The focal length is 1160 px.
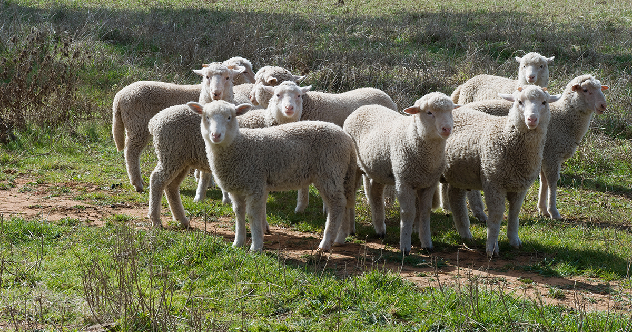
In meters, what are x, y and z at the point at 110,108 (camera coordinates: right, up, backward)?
(-3.69, 1.03, -20.77)

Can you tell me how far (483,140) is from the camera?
11680 mm

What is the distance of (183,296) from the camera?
880 cm

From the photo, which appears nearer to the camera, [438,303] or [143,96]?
[438,303]

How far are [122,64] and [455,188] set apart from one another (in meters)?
13.0

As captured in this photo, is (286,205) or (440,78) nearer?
(286,205)

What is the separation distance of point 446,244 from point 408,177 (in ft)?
3.84

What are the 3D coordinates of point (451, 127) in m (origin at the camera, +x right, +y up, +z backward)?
(1.27, 0.36, -10.88)

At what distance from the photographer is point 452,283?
8969 millimetres

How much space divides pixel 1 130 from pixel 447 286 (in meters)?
11.0

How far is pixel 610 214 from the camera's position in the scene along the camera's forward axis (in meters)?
14.0

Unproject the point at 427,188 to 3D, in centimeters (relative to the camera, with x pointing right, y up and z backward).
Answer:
(114, -23, -1175)

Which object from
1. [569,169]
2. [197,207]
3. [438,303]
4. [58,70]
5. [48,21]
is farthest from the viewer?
[48,21]

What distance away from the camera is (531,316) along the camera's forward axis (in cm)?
792

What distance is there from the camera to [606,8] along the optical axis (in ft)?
112

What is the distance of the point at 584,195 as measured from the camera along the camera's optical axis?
16.0 meters

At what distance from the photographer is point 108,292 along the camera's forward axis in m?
7.74

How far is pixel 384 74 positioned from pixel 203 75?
8993 mm

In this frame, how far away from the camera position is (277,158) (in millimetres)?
11078

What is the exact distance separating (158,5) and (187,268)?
83.7 ft

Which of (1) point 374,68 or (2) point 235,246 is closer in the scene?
(2) point 235,246

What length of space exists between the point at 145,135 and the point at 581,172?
6647 mm

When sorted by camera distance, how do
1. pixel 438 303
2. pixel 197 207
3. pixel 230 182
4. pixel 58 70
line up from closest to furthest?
pixel 438 303
pixel 230 182
pixel 197 207
pixel 58 70
